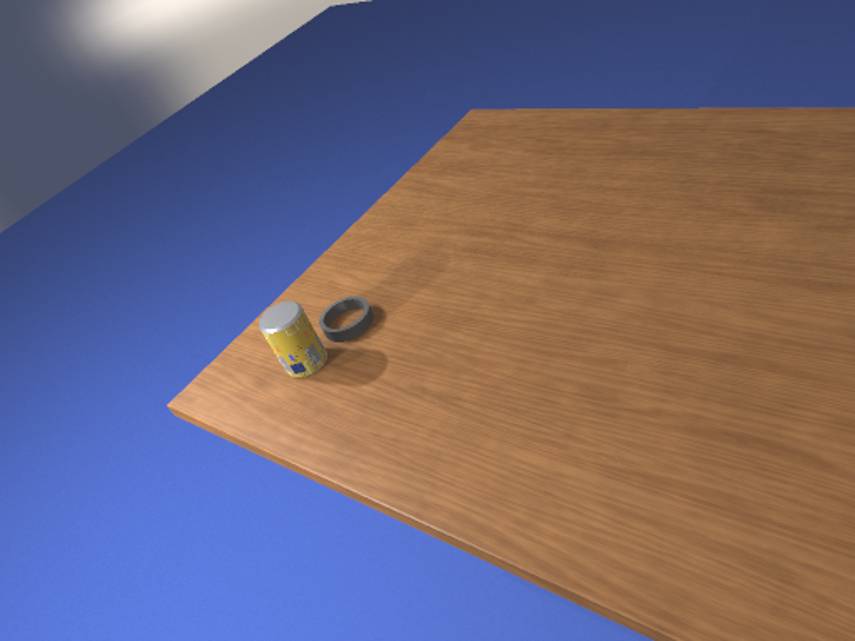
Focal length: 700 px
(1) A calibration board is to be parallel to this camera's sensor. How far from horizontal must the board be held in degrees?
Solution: 52 deg
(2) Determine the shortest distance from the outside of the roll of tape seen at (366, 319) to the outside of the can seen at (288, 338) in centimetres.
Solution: 2.0 centimetres
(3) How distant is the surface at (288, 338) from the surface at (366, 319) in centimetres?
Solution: 15.1 centimetres
